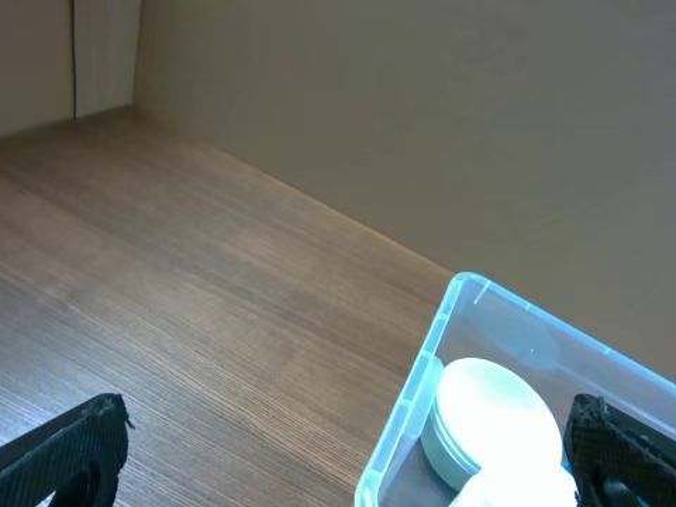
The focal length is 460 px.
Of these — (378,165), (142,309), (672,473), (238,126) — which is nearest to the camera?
(672,473)

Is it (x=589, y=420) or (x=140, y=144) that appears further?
(x=140, y=144)

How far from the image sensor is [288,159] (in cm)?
69.7

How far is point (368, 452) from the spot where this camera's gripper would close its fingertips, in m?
0.342

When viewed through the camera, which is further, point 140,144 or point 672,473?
point 140,144

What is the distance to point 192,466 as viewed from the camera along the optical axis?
35.1 cm

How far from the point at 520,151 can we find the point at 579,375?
27.7 centimetres

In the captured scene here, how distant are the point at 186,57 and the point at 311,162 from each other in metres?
0.245

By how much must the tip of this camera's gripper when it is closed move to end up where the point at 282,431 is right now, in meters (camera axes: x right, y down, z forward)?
(-0.050, 0.120, 0.301)

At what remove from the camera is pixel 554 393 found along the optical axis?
1.442 feet

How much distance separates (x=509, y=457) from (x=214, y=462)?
0.767 feet

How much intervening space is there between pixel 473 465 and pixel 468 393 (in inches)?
2.52

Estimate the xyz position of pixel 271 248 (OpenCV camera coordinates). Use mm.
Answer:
(-84, -6, 583)

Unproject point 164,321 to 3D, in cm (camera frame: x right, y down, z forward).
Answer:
(-16.8, 6.6, 44.6)

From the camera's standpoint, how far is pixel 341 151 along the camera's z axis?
2.150 ft

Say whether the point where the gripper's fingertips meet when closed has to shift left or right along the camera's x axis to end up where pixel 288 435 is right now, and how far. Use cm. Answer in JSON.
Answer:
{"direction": "left", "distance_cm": 4.5}

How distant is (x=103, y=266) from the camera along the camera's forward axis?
47.6 centimetres

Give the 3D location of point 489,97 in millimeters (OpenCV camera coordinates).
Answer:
(183, -188, 545)

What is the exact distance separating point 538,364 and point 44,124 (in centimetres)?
69.4

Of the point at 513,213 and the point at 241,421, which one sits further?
the point at 513,213

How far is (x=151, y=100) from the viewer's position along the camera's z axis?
74.7 centimetres

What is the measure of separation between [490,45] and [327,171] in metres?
0.275

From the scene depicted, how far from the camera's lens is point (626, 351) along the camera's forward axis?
2.041ft

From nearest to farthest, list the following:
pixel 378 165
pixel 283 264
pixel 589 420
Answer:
pixel 589 420
pixel 283 264
pixel 378 165

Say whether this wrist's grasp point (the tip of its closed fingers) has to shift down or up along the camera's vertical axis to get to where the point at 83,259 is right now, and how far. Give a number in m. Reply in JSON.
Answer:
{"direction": "up", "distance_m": 0.028}

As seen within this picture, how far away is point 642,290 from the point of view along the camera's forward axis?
0.575 metres

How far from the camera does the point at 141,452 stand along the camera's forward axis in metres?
0.347
